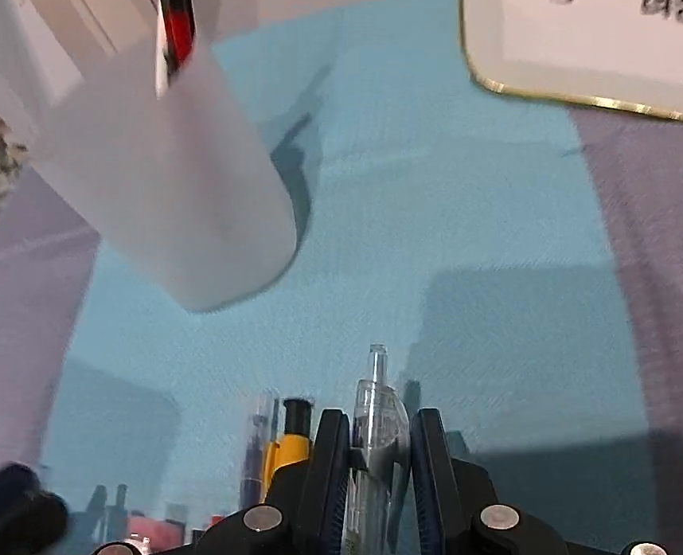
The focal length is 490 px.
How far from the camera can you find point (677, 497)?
10.7 cm

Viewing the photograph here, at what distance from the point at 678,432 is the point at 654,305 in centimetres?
4.5

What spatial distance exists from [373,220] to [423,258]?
0.030 m

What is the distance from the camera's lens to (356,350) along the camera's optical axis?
0.564ft

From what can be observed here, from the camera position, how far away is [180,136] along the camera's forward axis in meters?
0.141

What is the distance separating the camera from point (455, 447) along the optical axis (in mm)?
141

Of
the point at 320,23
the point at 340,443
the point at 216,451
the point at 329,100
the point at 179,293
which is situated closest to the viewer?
the point at 340,443

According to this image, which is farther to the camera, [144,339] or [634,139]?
[144,339]

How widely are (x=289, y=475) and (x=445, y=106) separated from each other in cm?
19.4

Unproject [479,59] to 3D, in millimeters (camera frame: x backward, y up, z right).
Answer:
(-214, 106, 65)

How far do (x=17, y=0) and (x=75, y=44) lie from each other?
4.56 inches

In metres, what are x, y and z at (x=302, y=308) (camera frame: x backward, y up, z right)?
(-0.190, -0.012, -0.015)

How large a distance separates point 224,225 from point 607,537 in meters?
0.160

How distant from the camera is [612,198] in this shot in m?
0.169

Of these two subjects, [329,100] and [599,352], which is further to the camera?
[329,100]

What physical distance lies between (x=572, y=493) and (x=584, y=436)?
0.018 m

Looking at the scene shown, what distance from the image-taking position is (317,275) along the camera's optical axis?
0.644 ft

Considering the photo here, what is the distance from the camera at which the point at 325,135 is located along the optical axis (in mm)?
245

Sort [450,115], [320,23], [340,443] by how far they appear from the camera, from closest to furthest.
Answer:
1. [340,443]
2. [450,115]
3. [320,23]

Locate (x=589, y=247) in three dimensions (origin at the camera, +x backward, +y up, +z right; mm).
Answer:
(-163, 12, 90)

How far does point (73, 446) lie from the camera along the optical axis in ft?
0.622

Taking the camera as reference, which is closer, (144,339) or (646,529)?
(646,529)

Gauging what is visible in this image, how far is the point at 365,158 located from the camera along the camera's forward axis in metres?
0.225
